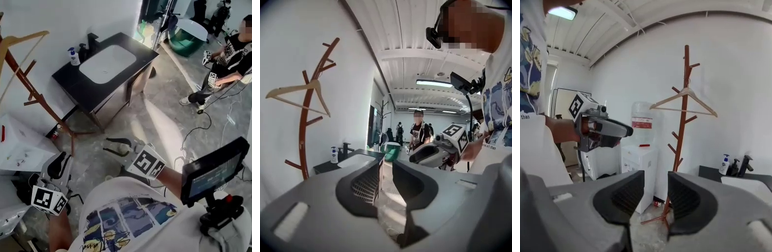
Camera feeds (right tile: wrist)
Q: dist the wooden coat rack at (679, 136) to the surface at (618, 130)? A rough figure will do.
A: 419 mm
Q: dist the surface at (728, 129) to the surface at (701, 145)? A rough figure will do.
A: 284 mm
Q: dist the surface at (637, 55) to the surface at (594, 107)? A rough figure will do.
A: 1382 mm
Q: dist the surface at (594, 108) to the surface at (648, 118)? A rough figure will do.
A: 581 mm
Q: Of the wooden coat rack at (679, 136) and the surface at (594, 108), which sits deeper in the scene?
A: the wooden coat rack at (679, 136)
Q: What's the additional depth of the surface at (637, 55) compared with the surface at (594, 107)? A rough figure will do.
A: 895 mm
